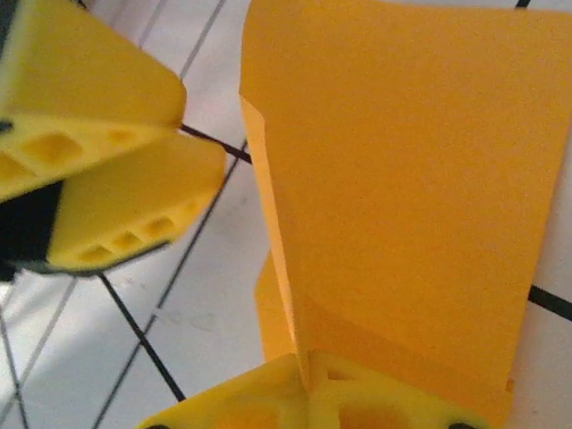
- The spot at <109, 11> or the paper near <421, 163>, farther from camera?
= spot at <109, 11>
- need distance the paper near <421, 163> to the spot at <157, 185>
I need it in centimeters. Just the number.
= 8.4
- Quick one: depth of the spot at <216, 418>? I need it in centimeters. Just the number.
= 6.9
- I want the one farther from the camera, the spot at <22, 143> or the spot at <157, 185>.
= spot at <157, 185>
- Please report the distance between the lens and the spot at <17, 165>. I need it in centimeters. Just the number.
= 10.2
